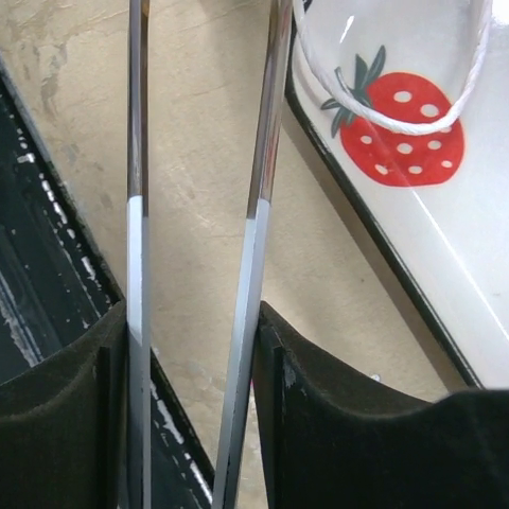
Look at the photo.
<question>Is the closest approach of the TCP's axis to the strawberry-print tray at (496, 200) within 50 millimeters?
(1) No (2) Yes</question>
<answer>(1) No</answer>
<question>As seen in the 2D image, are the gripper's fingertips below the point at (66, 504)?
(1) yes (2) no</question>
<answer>(2) no</answer>
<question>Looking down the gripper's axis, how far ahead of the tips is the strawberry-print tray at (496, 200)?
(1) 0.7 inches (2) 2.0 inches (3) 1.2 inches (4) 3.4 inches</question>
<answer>(2) 2.0 inches</answer>
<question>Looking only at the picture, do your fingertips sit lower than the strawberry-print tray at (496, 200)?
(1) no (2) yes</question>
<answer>(2) yes</answer>
